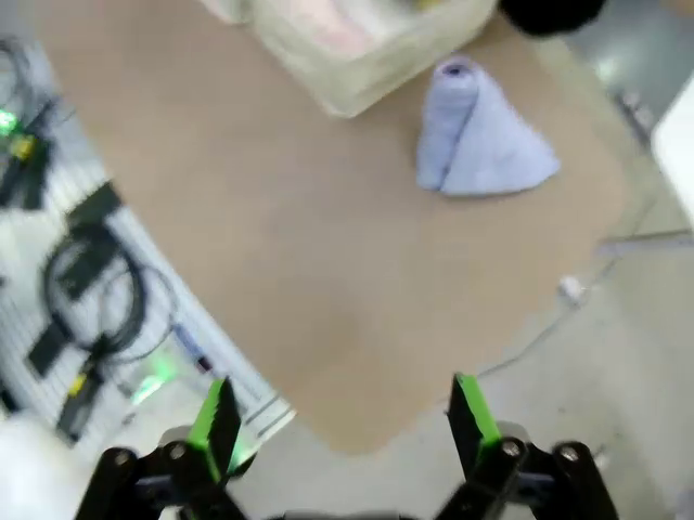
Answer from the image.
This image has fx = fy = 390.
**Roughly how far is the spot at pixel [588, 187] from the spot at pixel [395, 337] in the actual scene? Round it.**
36 cm

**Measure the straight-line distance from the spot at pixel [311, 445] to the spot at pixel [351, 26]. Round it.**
139 cm

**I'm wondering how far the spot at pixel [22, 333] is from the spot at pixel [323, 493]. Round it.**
124 cm

